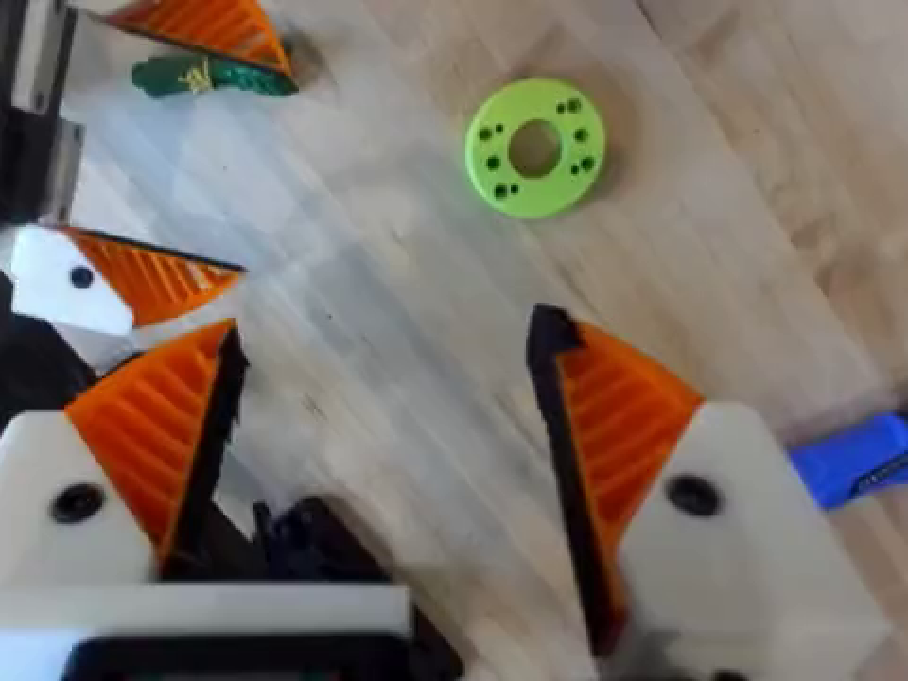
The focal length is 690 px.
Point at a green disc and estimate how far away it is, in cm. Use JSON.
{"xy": [545, 101], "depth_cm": 44.5}
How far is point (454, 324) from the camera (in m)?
0.501
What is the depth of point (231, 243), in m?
0.490
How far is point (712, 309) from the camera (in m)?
0.495
